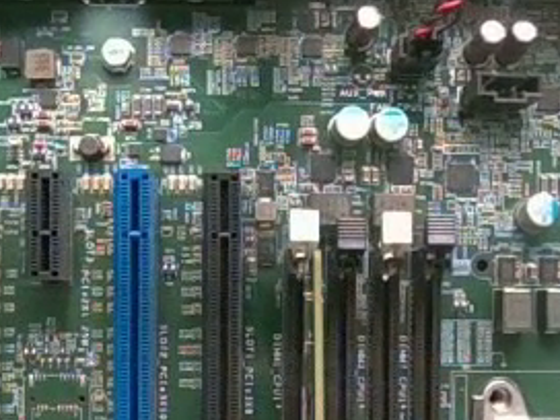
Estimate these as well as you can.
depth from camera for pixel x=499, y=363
20 centimeters
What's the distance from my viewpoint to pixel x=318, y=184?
20 centimeters
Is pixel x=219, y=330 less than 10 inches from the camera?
Yes
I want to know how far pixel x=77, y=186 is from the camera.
20 centimeters
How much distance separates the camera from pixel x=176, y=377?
19 centimeters
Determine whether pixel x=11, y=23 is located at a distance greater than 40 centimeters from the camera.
No
